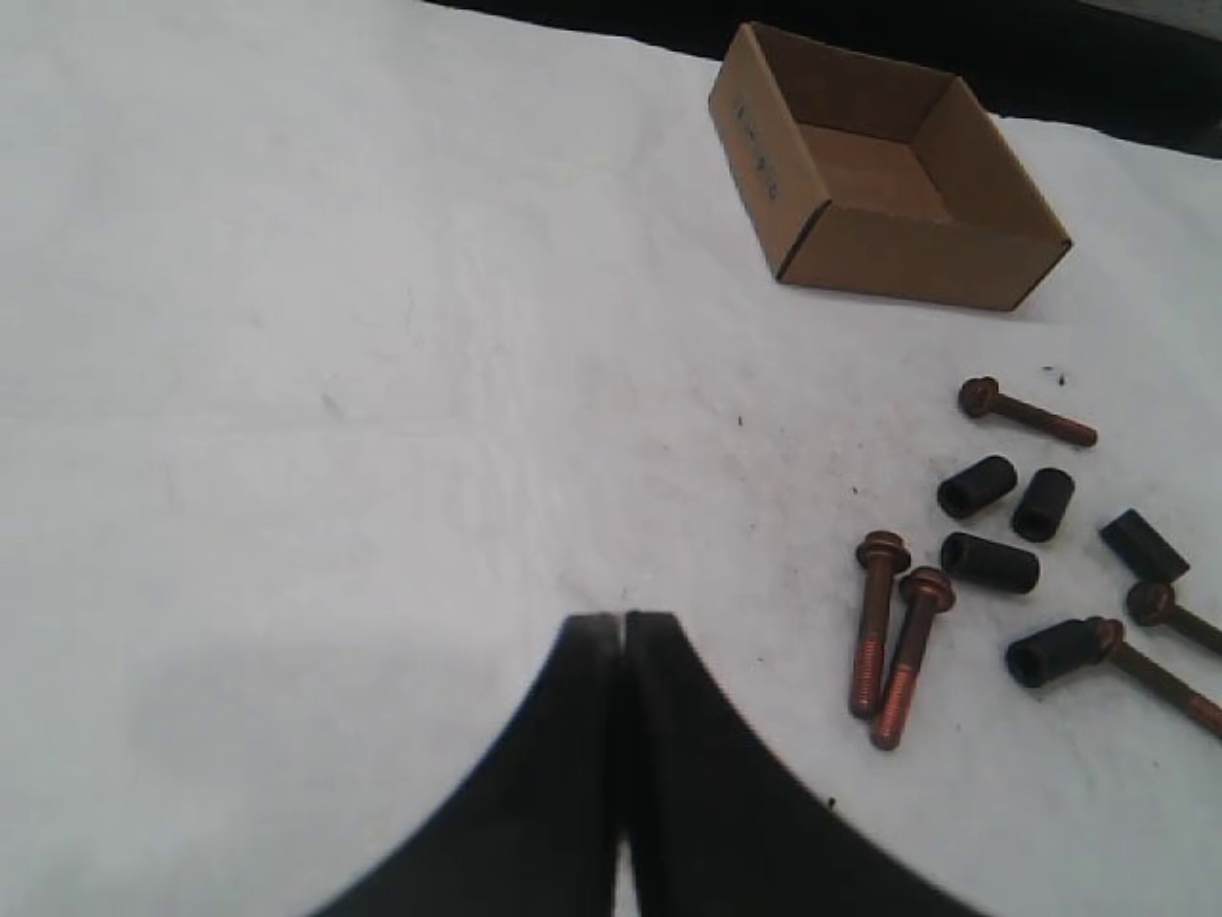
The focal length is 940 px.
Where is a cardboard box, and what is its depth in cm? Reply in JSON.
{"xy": [881, 182], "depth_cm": 55.9}
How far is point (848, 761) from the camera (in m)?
0.303
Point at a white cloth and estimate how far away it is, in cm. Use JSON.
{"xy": [409, 358], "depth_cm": 35.2}
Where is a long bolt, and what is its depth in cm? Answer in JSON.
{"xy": [884, 558], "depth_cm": 34.8}
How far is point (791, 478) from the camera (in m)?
0.376
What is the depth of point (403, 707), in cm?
26.8
